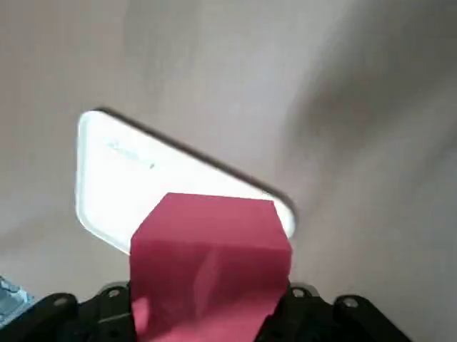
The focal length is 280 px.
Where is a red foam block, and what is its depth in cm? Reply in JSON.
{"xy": [211, 256], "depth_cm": 10.0}
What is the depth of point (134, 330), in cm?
9.2
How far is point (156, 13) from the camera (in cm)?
26.4
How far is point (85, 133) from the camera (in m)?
0.359
